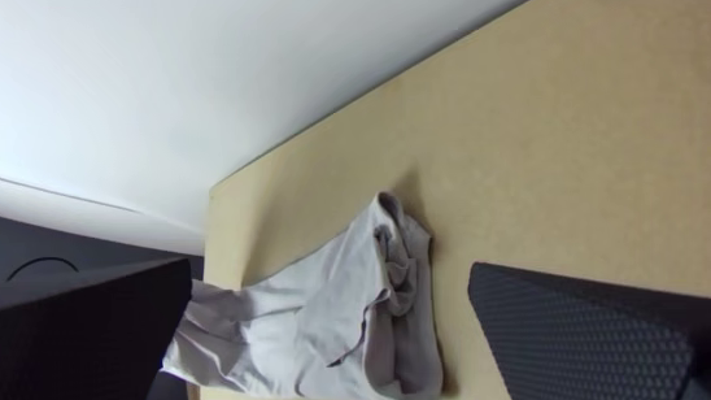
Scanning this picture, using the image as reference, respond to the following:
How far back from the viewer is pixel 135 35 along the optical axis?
49.4 centimetres

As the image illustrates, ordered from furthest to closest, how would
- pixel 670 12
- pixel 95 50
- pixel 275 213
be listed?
pixel 275 213 > pixel 95 50 > pixel 670 12

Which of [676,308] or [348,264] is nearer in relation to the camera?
[676,308]

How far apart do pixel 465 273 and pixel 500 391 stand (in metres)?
0.123

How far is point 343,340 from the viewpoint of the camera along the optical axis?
1.802 ft

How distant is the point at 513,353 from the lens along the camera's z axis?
89 mm

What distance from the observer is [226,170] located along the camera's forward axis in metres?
0.945

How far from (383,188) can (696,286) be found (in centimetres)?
37.5

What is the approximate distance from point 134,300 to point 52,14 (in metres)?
0.544

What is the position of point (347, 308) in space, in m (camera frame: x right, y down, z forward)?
(-0.010, 0.137, 0.554)

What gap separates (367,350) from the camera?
17.56 inches

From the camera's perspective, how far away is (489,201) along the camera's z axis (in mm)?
423

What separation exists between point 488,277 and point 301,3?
1.464 feet

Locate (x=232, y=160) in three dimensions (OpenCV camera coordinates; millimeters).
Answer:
(-253, -80, 895)

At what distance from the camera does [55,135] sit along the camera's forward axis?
75.4 cm

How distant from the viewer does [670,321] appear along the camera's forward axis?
0.159ft

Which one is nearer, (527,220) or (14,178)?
(527,220)

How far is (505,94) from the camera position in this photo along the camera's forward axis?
1.399 feet

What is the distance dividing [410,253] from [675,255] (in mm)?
275

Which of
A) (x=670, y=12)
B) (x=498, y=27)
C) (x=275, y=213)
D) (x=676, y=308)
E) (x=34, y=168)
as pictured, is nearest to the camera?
(x=676, y=308)

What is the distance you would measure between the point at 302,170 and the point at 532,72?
0.402 metres

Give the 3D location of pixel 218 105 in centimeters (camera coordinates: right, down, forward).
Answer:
(-21.9, -14.9, 68.1)

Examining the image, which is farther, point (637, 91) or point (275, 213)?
point (275, 213)
